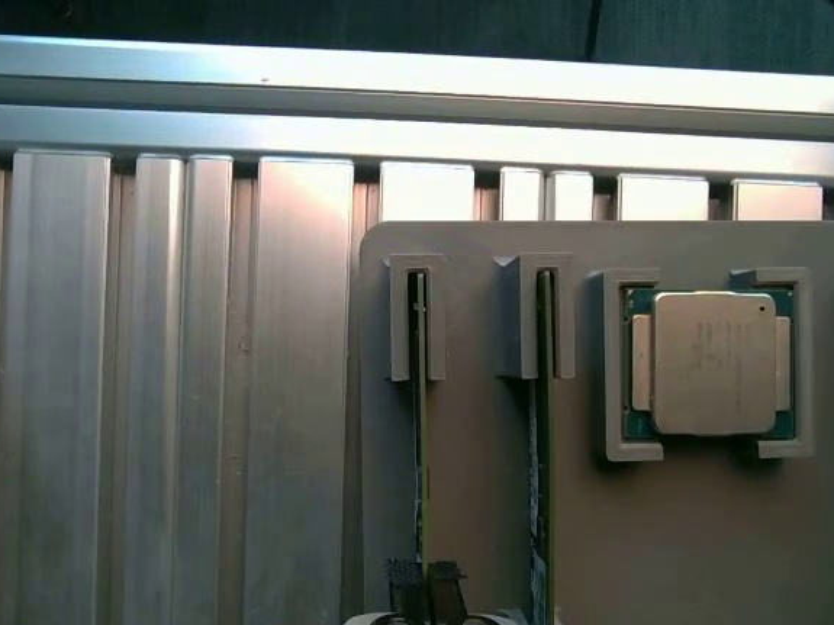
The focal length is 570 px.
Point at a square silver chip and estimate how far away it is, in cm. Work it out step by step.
Pixel: (712, 337)
Opposite edges: (713, 292), (713, 435)
Size in the image = 435 - 292 = 143 px
Physical size ≈ 4.3 cm
Depth = focal length × physical size / size in the image = 570 × 4.3 / 143 = 17.1 cm
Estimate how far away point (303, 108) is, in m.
0.190
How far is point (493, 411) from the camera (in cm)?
18.0
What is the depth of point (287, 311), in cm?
18.7
